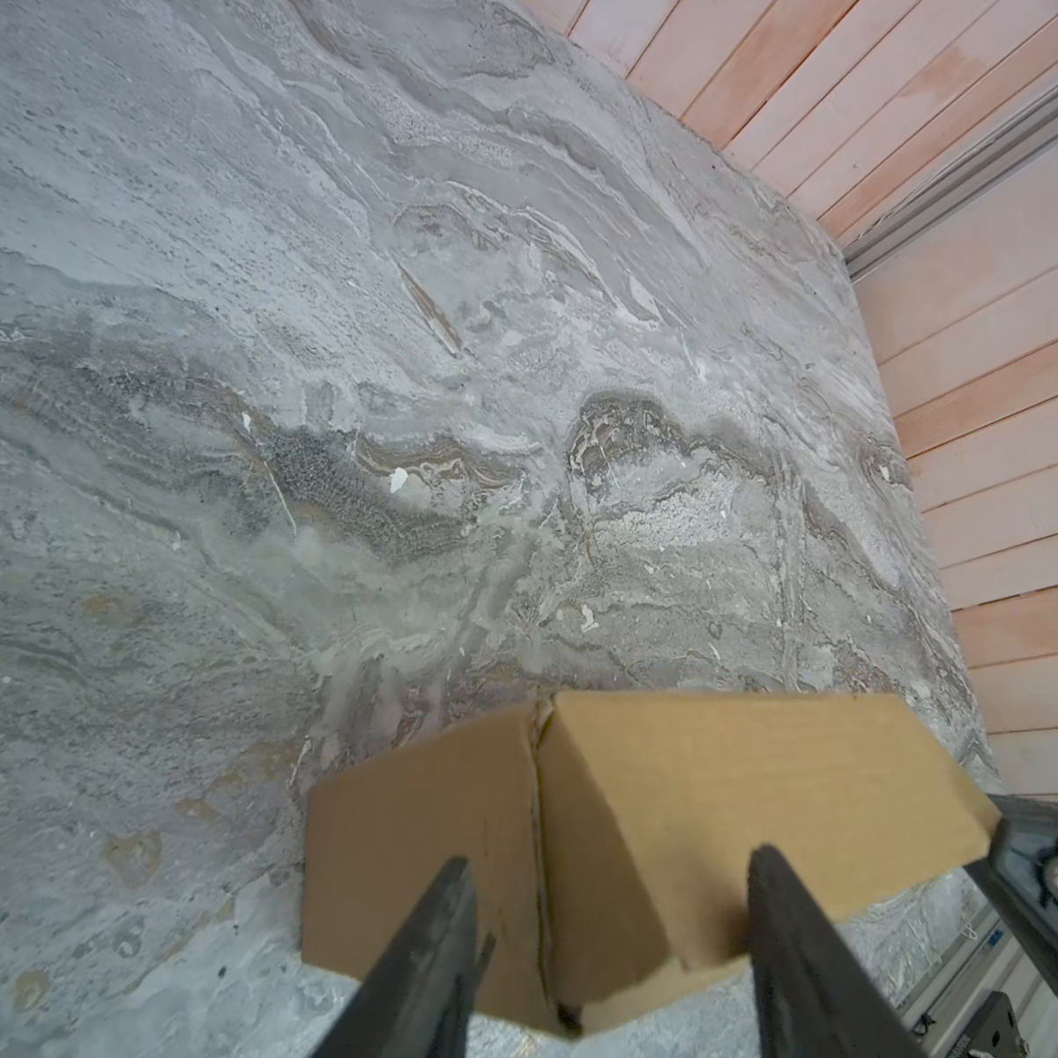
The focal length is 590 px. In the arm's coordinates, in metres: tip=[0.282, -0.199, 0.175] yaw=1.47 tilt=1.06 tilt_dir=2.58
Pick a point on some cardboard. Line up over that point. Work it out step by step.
Cardboard: pixel (606, 802)
Going straight down, the gripper lands at: (585, 888)
Error right in the image ~ 0.003 m
Error up in the image ~ 0.011 m
Image right, in the arm's axes = (cos(yaw), sin(yaw)) = (cos(1.47), sin(1.47)) = (0.101, 0.995)
Image up, in the arm's axes = (-sin(yaw), cos(yaw)) = (-0.995, 0.101)
Move = error right * image right + error up * image up = 0.003 * (0.101, 0.995) + 0.011 * (-0.995, 0.101) = (-0.011, 0.004) m
Goal = tip + move = (0.282, -0.199) + (-0.011, 0.004) = (0.271, -0.195) m
Length of the move = sqrt((-0.011)**2 + 0.004**2) = 0.012 m
Lined up before the move (within 0.02 m)? 0.012 < 0.02, so yes
